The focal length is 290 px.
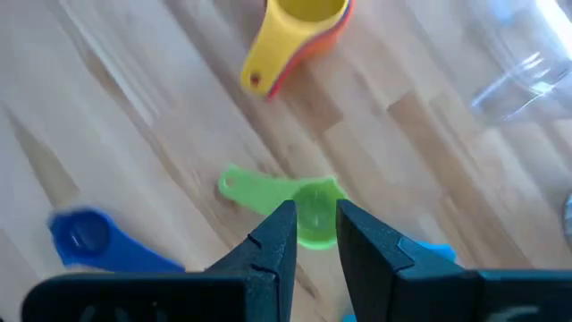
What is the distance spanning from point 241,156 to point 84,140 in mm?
164

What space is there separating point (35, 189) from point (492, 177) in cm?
49.0

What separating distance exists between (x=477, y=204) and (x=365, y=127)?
153 mm

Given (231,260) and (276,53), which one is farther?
(276,53)

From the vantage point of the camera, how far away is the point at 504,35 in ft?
1.09

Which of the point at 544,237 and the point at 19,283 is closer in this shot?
the point at 19,283

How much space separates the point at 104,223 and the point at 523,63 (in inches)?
19.08

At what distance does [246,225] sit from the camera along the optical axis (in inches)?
12.07

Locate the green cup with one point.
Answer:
(315,194)

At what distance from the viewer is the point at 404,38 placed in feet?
1.07

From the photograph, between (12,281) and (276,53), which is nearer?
(276,53)

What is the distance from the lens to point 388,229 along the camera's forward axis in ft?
0.26

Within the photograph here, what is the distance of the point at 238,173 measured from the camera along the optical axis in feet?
0.96

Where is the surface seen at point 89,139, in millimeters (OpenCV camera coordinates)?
(-211, -24, 300)

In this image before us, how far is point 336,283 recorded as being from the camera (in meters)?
0.31

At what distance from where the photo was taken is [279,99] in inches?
12.36

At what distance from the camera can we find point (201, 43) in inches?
12.26

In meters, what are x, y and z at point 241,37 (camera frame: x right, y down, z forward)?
(-0.054, -0.136, 0.314)
